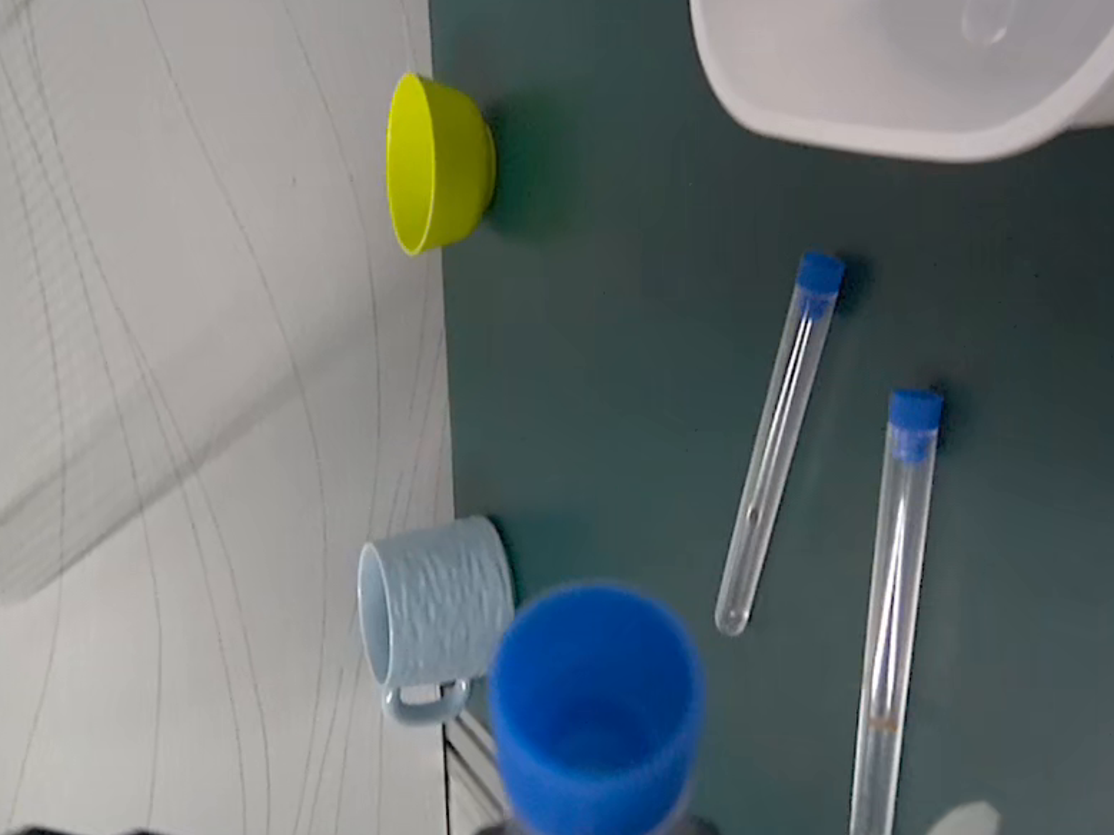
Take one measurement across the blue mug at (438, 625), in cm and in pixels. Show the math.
Real span ≈ 13.0 cm
Opposite edges: (417, 531), (459, 711)
Span in pixels = √((459 - 417)² + (711 - 531)²) = 185 px
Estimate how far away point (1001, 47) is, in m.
0.275
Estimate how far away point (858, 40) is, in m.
0.304
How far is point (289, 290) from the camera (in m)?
0.733
